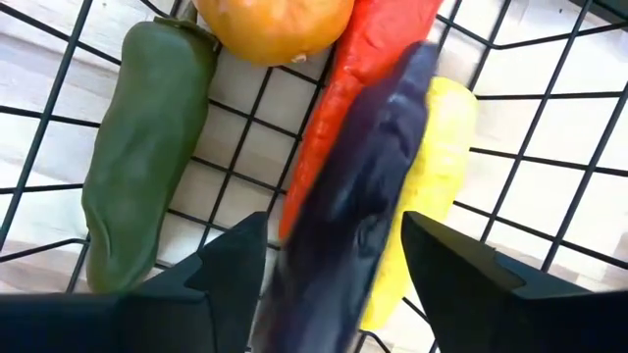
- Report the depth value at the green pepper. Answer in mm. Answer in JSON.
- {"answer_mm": 122}
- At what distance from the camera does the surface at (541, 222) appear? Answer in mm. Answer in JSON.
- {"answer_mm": 188}
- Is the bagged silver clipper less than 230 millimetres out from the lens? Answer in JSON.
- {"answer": null}
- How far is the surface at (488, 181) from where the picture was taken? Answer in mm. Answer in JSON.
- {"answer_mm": 181}
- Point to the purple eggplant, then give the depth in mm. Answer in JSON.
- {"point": [363, 196], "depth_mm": 114}
